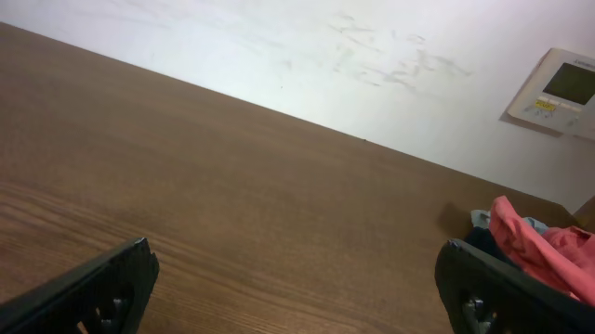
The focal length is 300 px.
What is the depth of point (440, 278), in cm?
9.6
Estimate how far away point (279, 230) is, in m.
0.347
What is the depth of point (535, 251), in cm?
32.4
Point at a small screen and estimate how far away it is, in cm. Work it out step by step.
Location: (564, 91)
Opposite edges: (566, 99), (577, 66)
Apparent size = √((577 − 566)² + (99 − 66)²) = 35 px
Real size ≈ 5.7 cm
Depth = focal length × real size ÷ apparent size = 300 × 5.7 ÷ 35 = 48.9 cm
